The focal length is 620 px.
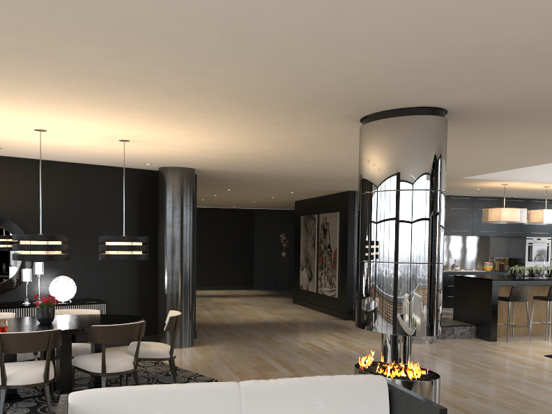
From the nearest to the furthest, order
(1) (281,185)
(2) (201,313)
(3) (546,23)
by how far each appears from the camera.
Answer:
(3) (546,23), (1) (281,185), (2) (201,313)

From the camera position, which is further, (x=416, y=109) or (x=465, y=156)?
(x=465, y=156)

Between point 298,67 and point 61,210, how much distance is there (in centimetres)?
596

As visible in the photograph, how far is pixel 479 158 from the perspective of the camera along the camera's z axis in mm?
7847

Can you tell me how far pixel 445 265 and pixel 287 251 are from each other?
7.42 metres

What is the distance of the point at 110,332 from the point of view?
19.6 feet

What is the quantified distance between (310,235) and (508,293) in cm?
541

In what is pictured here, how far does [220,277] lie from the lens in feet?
67.0

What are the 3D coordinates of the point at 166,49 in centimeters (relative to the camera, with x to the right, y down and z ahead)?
(-63, -90, 367)

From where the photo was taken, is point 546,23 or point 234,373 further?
point 234,373

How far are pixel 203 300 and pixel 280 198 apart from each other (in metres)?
3.56

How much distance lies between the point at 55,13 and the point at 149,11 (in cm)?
47

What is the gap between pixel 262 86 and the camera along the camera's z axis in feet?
14.7

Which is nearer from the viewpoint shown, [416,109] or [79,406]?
[79,406]

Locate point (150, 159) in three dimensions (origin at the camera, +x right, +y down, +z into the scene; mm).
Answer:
(-1710, -638, 8534)

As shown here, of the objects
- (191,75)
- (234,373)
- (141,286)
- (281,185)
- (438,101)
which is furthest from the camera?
(281,185)

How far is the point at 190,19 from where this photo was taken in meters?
3.17

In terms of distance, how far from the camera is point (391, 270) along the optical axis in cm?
501

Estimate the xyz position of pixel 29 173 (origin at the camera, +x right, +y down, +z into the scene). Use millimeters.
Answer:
(-3393, -453, 8660)

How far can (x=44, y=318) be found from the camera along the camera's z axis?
6236 mm

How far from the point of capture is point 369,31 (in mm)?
3284

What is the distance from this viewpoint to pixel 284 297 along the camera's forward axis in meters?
17.8

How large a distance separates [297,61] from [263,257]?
17132 mm
